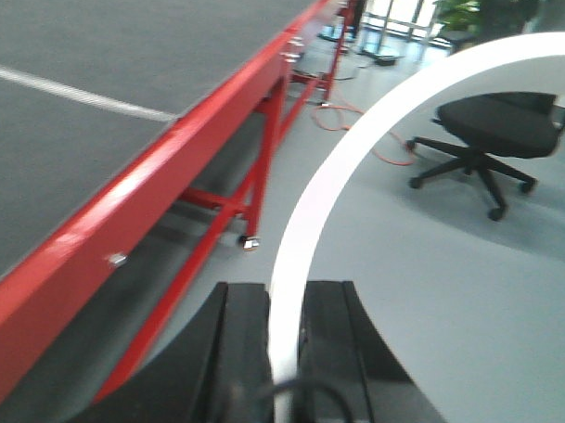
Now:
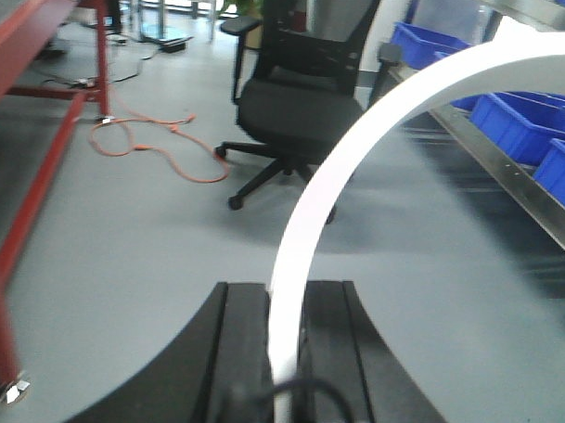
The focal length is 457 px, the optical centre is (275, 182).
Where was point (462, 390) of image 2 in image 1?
[501, 363]
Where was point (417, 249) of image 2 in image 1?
[482, 245]
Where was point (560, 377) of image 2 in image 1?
out of view
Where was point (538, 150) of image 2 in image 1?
out of view
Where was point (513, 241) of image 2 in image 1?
out of view
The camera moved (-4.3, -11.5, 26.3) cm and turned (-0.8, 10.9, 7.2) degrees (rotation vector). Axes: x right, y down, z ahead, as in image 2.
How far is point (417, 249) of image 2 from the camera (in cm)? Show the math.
Match in image 1: (482, 245)
Lens distortion: small
Corrected for the turn = (482, 245) rotated by (0.8, -10.9, -7.2) degrees = (390, 215)
Disparity in y = 215 - 249 = -34 px
Pixels from centre = 215 - 182 = 33 px
Depth = (focal length * move down - pixels from centre * move ahead) / disparity = (457 * (-11.5) - 33 * 26.3) / (-34) = (-5255.5 - 867.9) / (-34) = -6123.4 / (-34) = 180.1 cm
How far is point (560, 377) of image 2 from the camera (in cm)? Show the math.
Match in image 1: out of view, so can't triangulate
Depth by eye: about 139.9 cm
